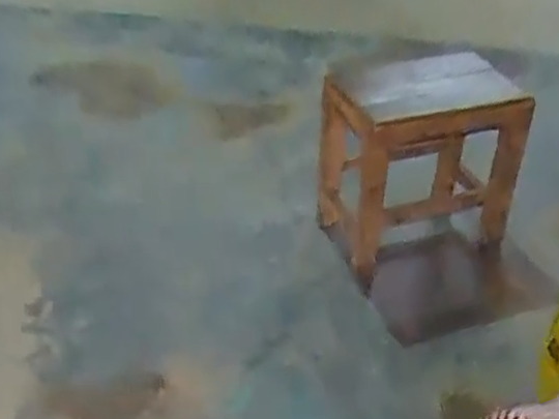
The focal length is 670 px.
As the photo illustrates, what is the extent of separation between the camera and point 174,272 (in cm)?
119.4

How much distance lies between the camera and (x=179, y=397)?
0.912 meters

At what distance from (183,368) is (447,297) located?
1.580ft

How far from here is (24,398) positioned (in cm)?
88.6

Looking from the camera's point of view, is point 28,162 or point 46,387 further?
point 28,162

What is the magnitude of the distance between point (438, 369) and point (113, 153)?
2.660 ft

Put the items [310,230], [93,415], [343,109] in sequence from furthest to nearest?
1. [310,230]
2. [343,109]
3. [93,415]

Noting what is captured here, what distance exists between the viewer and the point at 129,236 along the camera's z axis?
3.942 ft

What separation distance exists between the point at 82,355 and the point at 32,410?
0.325 ft

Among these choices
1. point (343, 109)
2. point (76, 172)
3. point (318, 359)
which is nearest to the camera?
point (318, 359)

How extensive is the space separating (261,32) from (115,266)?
871 mm

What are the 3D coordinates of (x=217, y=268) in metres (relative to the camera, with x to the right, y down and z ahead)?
(-0.110, 0.105, 1.207)

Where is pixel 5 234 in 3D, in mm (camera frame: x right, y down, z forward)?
(-435, 39, 1080)

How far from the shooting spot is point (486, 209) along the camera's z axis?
3.421 feet

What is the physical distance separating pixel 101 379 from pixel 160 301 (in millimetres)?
154

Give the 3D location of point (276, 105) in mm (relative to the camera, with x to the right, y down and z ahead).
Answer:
(-6, -264, 1706)

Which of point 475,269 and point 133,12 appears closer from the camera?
point 475,269

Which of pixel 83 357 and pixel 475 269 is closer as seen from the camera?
pixel 83 357

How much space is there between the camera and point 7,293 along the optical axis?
1112mm

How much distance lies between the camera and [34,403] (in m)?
0.877

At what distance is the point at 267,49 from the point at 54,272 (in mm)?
921

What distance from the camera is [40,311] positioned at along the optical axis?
1.015 metres

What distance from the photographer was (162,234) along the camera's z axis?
118.8 centimetres
